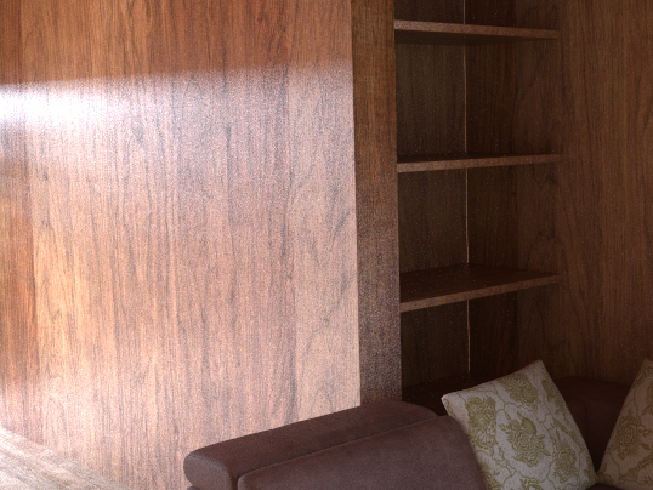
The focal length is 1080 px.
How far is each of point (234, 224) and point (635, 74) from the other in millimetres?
1255

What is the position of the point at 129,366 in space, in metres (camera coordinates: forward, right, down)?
(3.82, -0.68, 0.42)

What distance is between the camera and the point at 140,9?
3.53 metres

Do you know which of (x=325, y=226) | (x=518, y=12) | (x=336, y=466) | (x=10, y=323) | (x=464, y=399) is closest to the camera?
(x=336, y=466)

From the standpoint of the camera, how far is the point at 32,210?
14.1 feet

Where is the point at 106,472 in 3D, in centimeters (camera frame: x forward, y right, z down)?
(403, -79, 82)

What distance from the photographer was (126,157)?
12.1ft

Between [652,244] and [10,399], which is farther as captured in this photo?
[10,399]

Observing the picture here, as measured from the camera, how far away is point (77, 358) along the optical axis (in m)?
4.13

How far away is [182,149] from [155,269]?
0.44 metres

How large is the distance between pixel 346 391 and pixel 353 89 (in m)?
0.80

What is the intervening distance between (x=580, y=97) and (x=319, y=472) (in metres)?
1.50

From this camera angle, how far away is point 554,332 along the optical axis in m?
3.38

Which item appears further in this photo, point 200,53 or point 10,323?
point 10,323

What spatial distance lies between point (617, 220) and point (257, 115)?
1101 millimetres

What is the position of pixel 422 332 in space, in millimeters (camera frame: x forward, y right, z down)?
(3550, 319, 291)

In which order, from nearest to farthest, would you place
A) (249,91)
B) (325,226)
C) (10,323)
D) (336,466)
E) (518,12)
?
1. (336,466)
2. (325,226)
3. (249,91)
4. (518,12)
5. (10,323)

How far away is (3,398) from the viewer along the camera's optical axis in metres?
4.71

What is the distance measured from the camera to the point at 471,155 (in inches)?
128

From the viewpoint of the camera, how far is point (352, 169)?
278 cm

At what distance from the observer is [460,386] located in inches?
138

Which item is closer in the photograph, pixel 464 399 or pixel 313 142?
pixel 464 399

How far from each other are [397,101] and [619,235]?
0.82m
